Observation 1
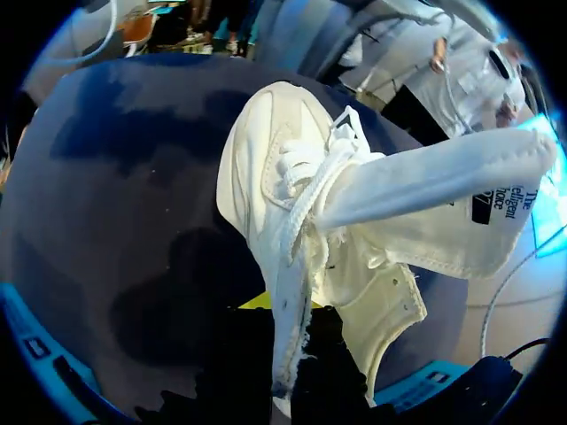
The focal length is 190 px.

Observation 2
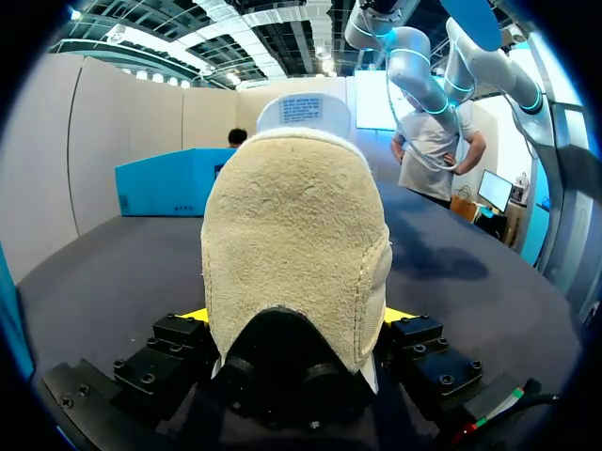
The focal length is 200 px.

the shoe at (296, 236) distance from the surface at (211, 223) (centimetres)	3
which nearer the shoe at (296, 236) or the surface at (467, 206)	shoe at (296, 236)
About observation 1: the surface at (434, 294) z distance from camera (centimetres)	30
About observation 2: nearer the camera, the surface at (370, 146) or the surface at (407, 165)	surface at (407, 165)
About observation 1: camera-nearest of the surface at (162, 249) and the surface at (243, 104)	surface at (162, 249)
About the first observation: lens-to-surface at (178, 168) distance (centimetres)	21
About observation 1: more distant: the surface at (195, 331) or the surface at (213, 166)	surface at (213, 166)
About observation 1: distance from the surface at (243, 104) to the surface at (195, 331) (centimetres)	34
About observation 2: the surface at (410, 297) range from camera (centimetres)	16
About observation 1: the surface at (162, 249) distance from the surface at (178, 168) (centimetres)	10
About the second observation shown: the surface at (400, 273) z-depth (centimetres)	19
